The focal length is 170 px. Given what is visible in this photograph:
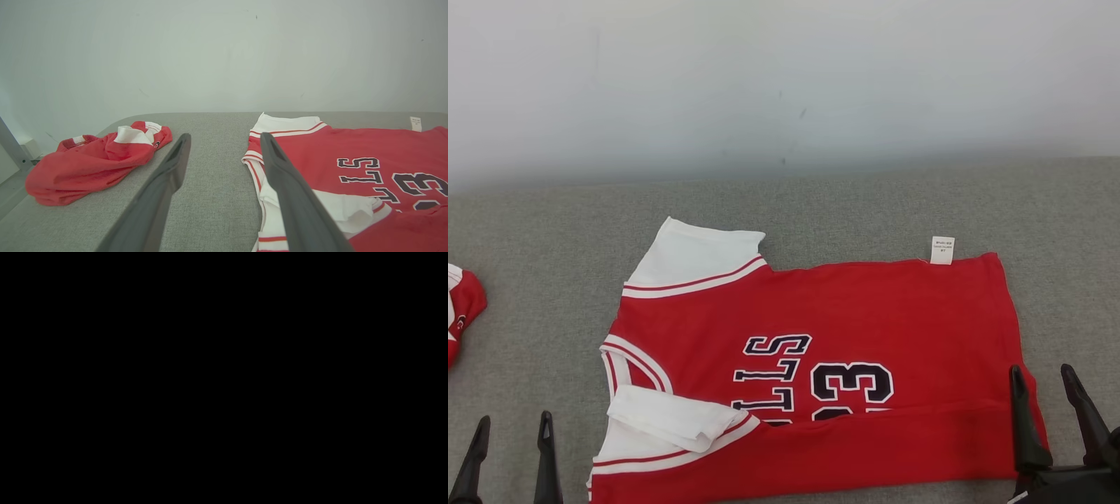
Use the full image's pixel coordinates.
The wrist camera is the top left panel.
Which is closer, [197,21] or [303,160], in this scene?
[303,160]

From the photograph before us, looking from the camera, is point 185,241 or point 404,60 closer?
point 185,241

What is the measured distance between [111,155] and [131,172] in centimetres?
4.0

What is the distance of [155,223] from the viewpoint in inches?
2.45

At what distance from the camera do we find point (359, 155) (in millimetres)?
283

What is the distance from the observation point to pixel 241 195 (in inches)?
8.94

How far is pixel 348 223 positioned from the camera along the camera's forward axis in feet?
0.562

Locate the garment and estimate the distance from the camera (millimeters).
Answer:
[351,154], 287 millimeters

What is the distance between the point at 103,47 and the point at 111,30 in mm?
66

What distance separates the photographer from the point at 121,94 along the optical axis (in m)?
0.624

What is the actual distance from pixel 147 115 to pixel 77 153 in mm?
294

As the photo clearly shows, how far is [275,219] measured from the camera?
0.599 ft

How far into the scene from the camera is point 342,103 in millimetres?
637

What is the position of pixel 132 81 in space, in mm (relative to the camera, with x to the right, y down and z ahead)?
(-321, -157, 604)

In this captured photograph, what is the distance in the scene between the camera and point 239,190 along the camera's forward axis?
0.233 metres

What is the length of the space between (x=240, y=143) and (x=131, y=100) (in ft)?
1.639

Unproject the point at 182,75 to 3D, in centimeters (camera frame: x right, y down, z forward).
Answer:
(-14.2, -17.4, 59.7)

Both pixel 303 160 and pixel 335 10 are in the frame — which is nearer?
pixel 303 160
